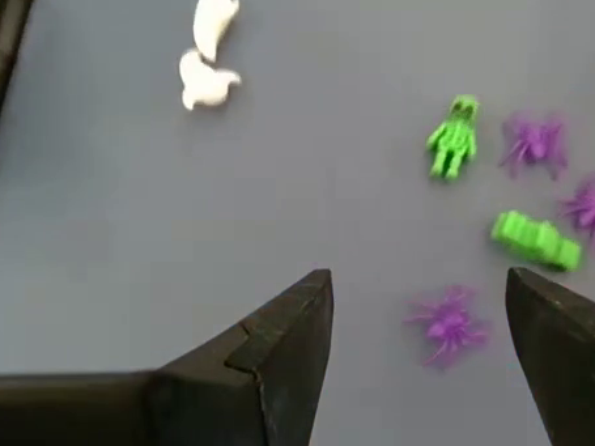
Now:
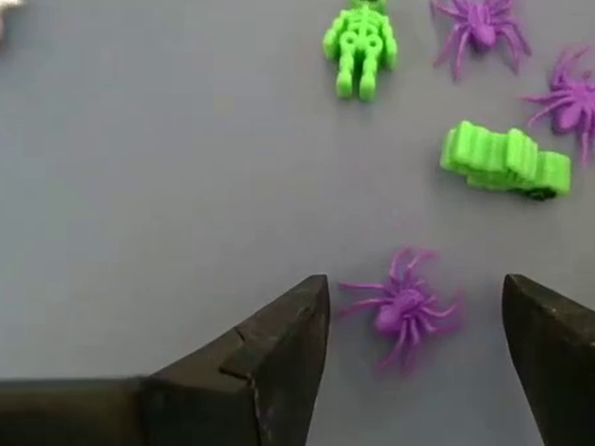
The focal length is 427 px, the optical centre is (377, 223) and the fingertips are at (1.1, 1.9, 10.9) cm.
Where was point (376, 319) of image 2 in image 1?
[428, 330]
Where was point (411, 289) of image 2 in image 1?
[457, 314]
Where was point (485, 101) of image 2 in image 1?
[530, 196]
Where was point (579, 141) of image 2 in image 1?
[591, 236]
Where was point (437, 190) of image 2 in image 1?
[485, 252]
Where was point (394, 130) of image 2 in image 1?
[463, 205]
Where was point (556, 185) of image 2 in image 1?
[567, 263]
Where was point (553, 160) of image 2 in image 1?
[568, 246]
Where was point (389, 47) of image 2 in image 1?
[470, 150]
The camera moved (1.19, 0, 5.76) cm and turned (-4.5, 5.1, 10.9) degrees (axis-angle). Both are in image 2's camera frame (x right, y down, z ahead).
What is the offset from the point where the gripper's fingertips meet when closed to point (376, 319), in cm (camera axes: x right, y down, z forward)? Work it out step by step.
Same point in image 1: (428, 330)
Lens distortion: small
With the camera's turn undone = (428, 330) rotated by (4.5, -5.1, -10.9) degrees = (405, 287)
Parallax in y = 287 − 319 = -32 px
Pixels from centre = 287 − 223 = 64 px
Depth = (focal length × move down − pixels from centre × move ahead) / parallax = (427 × 0 − 64 × 5.76) / (-32) = (0 − 368.64) / (-32) = -368.64 / (-32) = 11.5 cm
Right of the camera = (x − centre x) × depth / focal length = (376 − 377) × 11.5 / 427 = 0.0 cm
Down from the camera = (y − centre y) × depth / focal length = (319 − 223) × 11.5 / 427 = 2.6 cm
From the fingertips = (right, down, depth) − fingertips = (0.0, 2.6, 11.5) − (1.1, 1.9, 10.9) = (-1.1, 0.7, 0.6) cm
Would the fingertips close on that exact spot? yes
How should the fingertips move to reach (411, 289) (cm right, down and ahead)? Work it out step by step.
Same point in image 1: (457, 314)
Lens distortion: small
With the camera's turn undone = (457, 314) rotated by (4.5, -5.1, -10.9) degrees = (430, 266)
Parallax in y = 266 − 289 = -23 px
Pixels from centre = 266 − 223 = 43 px
Depth = (focal length × move down − pixels from centre × move ahead) / parallax = (427 × 0 − 43 × 5.76) / (-23) = (0 − 247.68) / (-23) = -247.68 / (-23) = 10.8 cm
Right of the camera = (x − centre x) × depth / focal length = (411 − 377) × 10.8 / 427 = 0.9 cm
Down from the camera = (y − centre y) × depth / focal length = (289 − 223) × 10.8 / 427 = 1.7 cm
From the fingertips = (right, down, depth) − fingertips = (0.9, 1.7, 10.8) − (1.1, 1.9, 10.9) = (-0.2, -0.2, -0.1) cm
Would the fingertips close on that exact spot? yes
